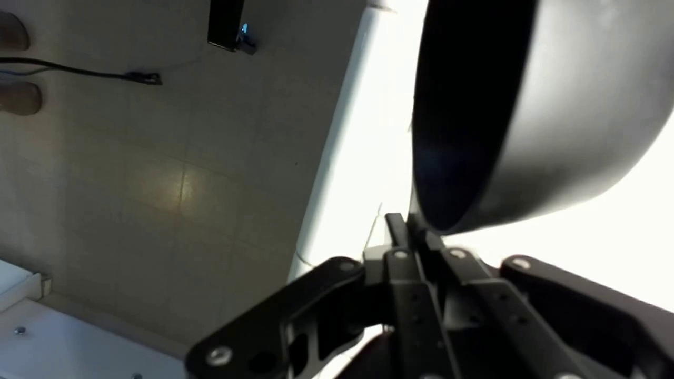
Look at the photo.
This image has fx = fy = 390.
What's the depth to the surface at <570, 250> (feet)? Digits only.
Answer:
0.7
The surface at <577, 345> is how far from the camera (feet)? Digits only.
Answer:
0.3
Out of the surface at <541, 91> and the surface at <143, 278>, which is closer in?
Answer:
surface at <541, 91>
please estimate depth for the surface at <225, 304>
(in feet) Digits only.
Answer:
5.1
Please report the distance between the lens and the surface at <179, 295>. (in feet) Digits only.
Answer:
5.2
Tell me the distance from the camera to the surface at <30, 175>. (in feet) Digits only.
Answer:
5.0
